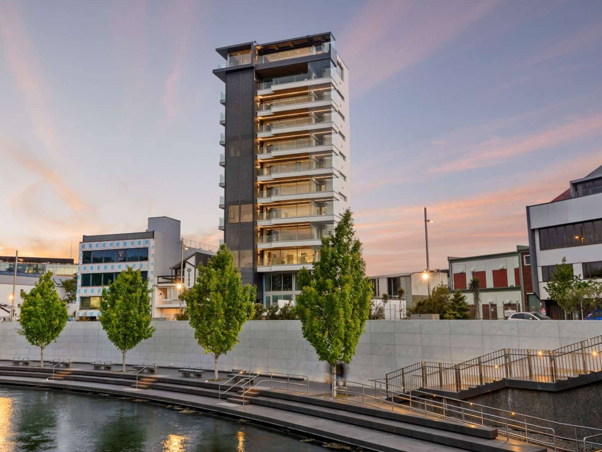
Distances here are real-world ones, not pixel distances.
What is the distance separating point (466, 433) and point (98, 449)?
12.5 metres

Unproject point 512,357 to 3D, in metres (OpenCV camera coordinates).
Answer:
(8.64, 5.39, 20.47)

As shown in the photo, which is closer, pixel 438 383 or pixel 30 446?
pixel 30 446

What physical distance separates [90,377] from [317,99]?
40594 millimetres

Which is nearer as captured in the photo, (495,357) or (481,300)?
(495,357)

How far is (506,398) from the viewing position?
18.4 meters

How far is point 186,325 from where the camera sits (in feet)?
116

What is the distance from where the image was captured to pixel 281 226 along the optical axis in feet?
194

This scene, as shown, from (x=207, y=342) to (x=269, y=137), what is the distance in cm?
3568

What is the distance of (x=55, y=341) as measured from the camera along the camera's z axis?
40.6 metres

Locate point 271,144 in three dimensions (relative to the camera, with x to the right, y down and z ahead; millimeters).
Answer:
(-3727, -10199, 61405)

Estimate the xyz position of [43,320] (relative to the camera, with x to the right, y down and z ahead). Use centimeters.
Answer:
(-1985, 723, 3754)

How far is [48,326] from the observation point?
3786 cm

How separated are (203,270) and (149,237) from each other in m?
43.1

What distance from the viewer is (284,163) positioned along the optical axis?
60.8m

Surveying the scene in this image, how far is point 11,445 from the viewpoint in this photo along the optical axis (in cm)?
1730

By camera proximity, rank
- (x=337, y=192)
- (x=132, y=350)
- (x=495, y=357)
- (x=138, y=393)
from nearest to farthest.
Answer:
1. (x=495, y=357)
2. (x=138, y=393)
3. (x=132, y=350)
4. (x=337, y=192)

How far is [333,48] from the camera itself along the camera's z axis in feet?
200

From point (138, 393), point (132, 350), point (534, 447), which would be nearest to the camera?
point (534, 447)

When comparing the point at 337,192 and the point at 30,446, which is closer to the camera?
the point at 30,446

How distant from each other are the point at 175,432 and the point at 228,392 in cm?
669

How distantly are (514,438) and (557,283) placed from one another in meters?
20.5

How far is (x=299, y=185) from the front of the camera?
59.7 metres
